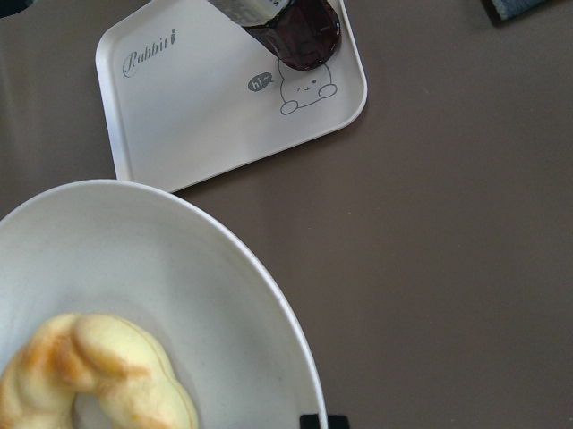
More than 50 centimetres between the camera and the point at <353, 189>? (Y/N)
N
